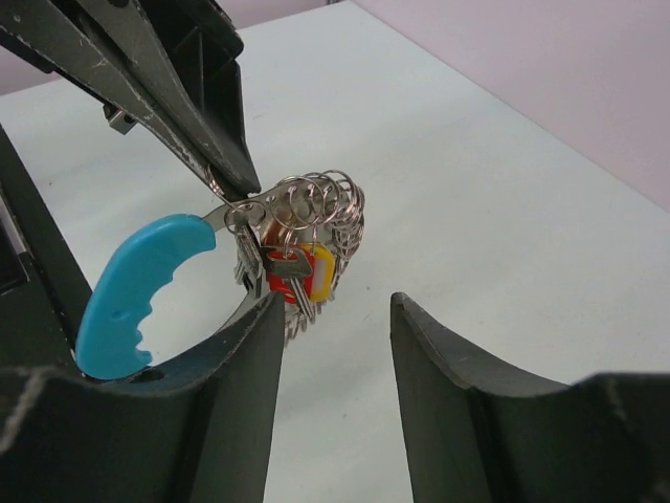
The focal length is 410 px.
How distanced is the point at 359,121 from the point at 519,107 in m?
0.298

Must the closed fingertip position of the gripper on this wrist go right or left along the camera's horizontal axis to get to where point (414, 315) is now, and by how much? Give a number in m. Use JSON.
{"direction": "right", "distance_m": 0.022}

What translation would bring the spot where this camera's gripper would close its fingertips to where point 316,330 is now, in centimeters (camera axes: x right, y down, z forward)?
(-2.3, 6.3, 28.1)

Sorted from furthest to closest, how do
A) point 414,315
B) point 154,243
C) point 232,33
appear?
point 232,33
point 154,243
point 414,315

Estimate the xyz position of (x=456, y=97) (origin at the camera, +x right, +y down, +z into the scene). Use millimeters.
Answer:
(206, -275, 716)

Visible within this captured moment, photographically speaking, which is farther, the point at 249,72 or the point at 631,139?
the point at 249,72

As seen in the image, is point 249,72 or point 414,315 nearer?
point 414,315

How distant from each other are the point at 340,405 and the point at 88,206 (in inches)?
15.12

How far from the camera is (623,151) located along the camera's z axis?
61.9 centimetres

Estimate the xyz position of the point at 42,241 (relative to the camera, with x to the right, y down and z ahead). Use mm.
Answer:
(-341, -15, 464)

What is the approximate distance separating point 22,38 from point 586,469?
0.618 feet

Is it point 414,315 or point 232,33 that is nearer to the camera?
point 414,315

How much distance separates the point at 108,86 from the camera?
0.466 feet

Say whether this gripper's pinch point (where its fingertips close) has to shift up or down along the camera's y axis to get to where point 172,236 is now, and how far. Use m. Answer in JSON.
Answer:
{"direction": "up", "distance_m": 0.023}

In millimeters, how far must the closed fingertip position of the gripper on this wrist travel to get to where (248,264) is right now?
44

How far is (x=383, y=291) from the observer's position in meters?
0.466

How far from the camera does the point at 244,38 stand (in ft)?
2.496

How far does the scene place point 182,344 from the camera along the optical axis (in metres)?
0.407

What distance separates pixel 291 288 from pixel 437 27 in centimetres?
77.0

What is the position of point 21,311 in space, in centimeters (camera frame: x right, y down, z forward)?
(-31.9, 5.7, 40.6)

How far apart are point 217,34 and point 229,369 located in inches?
6.42

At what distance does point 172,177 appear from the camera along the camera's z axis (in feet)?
1.757

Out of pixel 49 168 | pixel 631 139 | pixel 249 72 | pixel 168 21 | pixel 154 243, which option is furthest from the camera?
pixel 249 72

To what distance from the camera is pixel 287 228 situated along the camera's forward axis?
0.536 ft

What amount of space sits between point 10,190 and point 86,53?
0.485 metres

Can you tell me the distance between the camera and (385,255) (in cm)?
49.7

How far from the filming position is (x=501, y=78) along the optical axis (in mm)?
717
